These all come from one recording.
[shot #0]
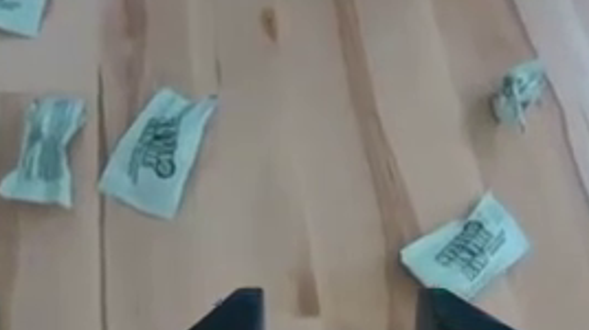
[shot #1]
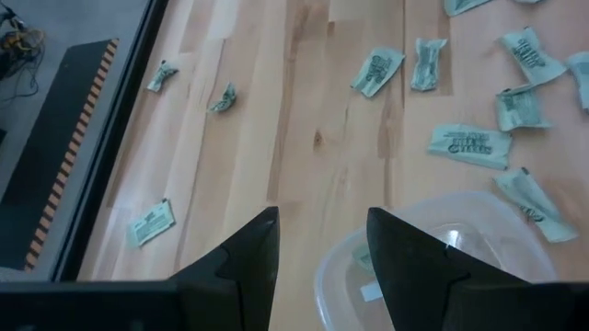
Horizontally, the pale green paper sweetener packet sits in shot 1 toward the right.
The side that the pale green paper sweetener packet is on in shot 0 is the right.
